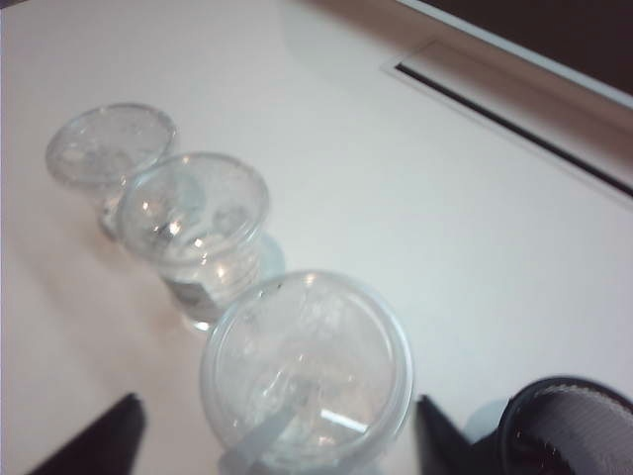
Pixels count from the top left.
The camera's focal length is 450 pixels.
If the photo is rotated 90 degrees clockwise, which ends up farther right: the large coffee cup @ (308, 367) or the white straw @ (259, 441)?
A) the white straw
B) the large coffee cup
B
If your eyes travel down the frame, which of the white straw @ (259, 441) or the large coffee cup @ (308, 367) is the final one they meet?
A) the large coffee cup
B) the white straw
B
